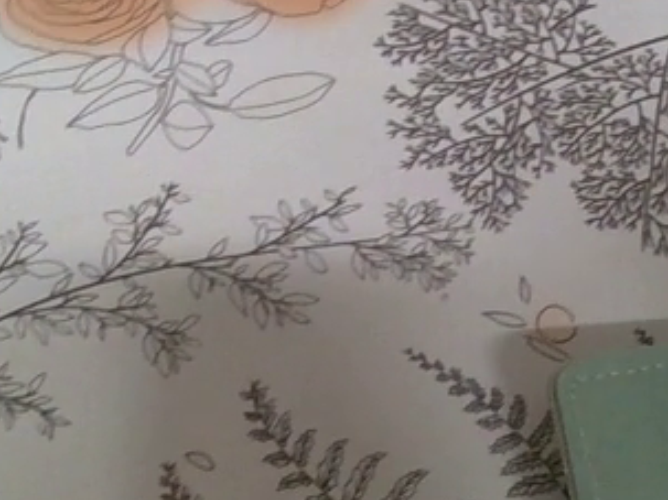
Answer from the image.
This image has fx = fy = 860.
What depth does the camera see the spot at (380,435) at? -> I'd estimate 14.9 centimeters.
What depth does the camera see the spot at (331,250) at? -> I'd estimate 15.9 centimeters.
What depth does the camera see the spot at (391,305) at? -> I'd estimate 15.6 centimeters.
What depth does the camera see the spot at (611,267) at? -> I'd estimate 15.9 centimeters.
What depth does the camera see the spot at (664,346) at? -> I'd estimate 15.3 centimeters.
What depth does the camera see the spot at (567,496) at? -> I'd estimate 14.7 centimeters.
